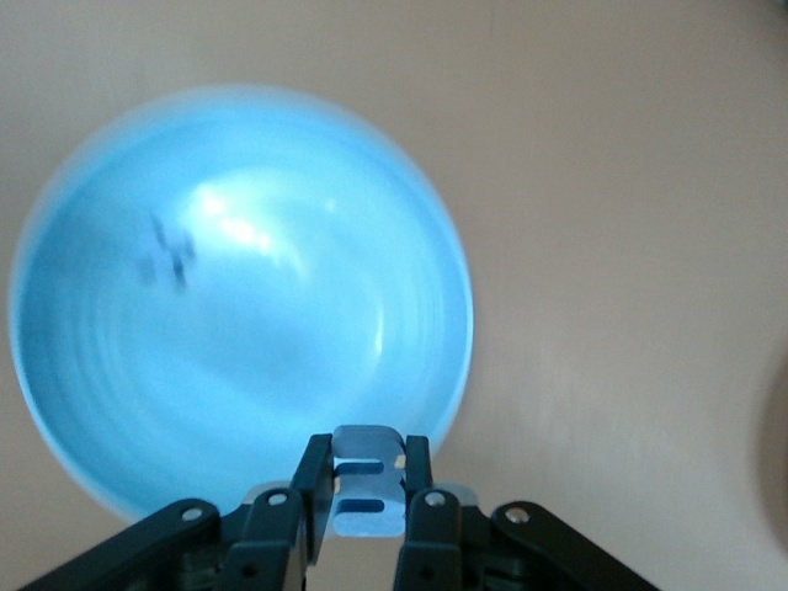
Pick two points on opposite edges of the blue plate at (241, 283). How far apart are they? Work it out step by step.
True span ≈ 19.4 cm
Opposite edges: (15, 359), (454, 228)
Span in the image = √((454 − 15)² + (359 − 228)²) = 458 px
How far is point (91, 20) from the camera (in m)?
0.220
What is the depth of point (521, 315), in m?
0.252
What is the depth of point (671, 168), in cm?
25.9
